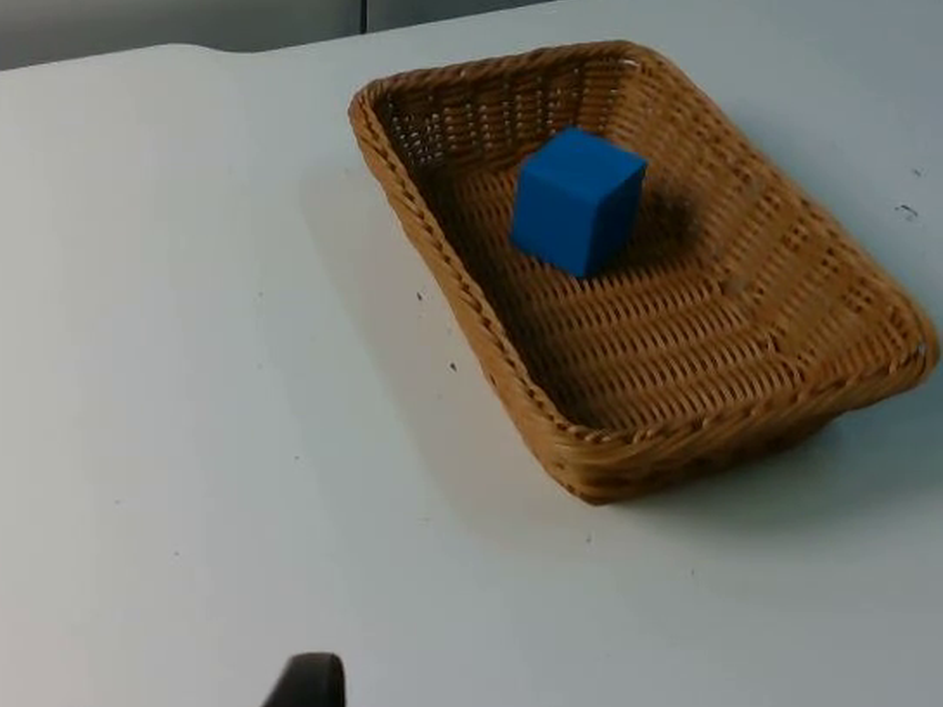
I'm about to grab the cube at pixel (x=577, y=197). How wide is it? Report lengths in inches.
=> approximately 2.8 inches
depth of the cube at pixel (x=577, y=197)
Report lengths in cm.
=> approximately 54.3 centimeters
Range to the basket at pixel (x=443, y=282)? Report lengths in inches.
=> approximately 20.1 inches
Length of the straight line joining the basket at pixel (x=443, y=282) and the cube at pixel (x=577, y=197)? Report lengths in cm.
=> approximately 9.0 centimeters
